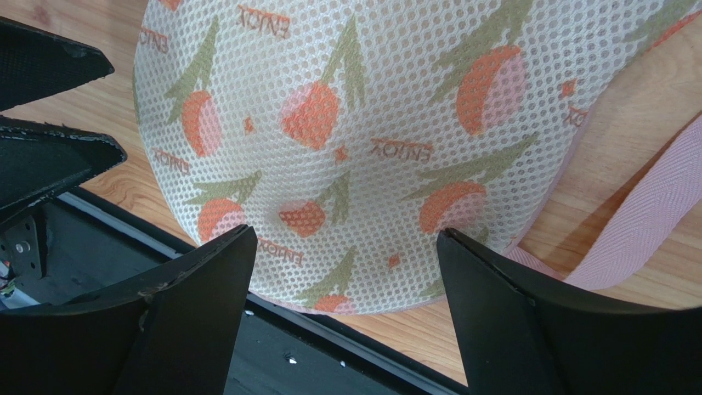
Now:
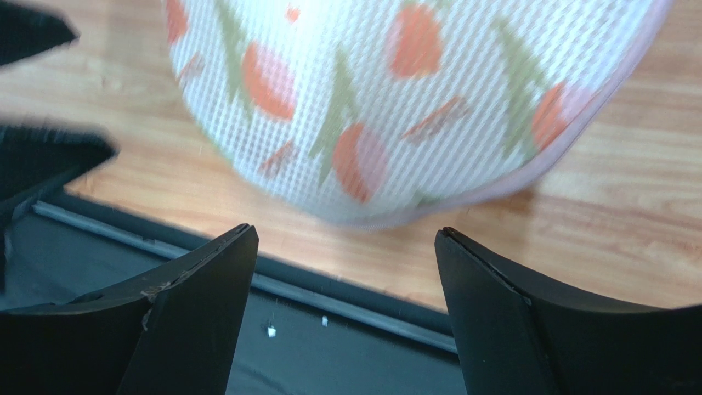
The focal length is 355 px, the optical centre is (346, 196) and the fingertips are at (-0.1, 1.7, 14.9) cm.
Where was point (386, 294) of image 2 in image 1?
[403, 354]
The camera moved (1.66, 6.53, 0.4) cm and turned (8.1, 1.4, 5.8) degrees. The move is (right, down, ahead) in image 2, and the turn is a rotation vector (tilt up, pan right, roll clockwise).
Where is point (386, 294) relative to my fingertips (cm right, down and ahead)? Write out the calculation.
In image 1: (403, 354)
Lens distortion: small
Without the rotation = (403, 354) rotated by (-8.1, -1.4, -5.8) degrees = (418, 411)
Parallax in y = 411 − 294 = 117 px
Pixels from centre = 411 − 196 = 215 px
Depth = (focal length × move down − pixels from centre × move ahead) / parallax = (355 × 6.53 − 215 × 0.4) / 117 = (2318.15 − 86) / 117 = 2232.15 / 117 = 19.1 cm
Right of the camera = (x − centre x) × depth / focal length = (386 − 346) × 19.1 / 355 = 2.2 cm
Down from the camera = (y − centre y) × depth / focal length = (294 − 196) × 19.1 / 355 = 5.3 cm
Offset = (right, down, depth) − fingertips = (2.2, 5.3, 19.1) − (-0.1, 1.7, 14.9) = (2.3, 3.6, 4.2) cm
Between the fingers? no
